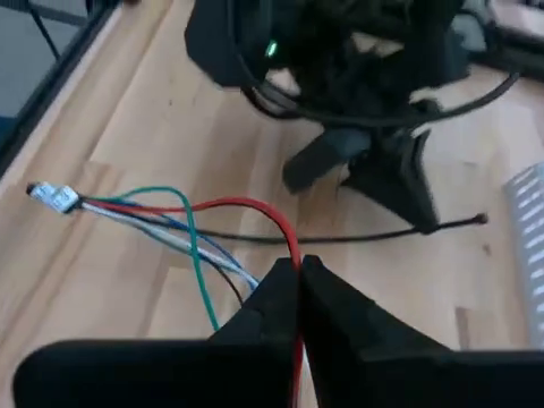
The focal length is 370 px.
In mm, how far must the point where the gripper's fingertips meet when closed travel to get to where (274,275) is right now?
20

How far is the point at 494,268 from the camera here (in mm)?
323

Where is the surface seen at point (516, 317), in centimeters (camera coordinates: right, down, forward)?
(19.8, 9.2, 30.2)

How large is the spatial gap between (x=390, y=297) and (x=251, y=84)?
19.0 centimetres

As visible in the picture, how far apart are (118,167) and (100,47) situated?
15.1cm

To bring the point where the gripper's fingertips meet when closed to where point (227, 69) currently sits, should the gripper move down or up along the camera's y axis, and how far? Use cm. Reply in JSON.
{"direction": "up", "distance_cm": 10.2}

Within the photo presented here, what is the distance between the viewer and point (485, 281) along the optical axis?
31.4 cm

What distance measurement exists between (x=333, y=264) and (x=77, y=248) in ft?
0.63

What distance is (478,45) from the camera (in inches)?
18.36

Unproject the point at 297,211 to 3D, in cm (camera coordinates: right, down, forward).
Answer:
(2.1, 0.6, 31.2)

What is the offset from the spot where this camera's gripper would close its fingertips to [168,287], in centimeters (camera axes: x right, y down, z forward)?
(-8.0, 4.0, 14.8)

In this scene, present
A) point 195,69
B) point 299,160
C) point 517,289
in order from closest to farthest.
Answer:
point 299,160 → point 517,289 → point 195,69

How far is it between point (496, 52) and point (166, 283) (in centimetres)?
48.2

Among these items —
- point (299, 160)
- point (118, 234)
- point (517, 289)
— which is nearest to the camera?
point (299, 160)

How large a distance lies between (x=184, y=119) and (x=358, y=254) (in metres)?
0.20

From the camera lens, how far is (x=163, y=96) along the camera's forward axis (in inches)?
13.66

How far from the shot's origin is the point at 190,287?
0.855ft

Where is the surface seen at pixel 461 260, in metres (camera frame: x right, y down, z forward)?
(0.162, 0.048, 0.320)

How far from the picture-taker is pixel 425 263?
31.1 cm

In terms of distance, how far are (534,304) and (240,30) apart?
0.996 feet

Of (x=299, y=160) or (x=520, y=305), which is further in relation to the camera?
(x=520, y=305)

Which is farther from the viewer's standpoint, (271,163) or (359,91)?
(271,163)

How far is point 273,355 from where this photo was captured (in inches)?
1.42

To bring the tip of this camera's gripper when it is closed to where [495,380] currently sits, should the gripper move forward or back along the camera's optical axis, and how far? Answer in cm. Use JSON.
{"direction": "back", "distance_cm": 7.2}

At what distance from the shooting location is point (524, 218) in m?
0.34

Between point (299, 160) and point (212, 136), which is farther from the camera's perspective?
point (212, 136)

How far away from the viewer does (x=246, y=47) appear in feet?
0.71
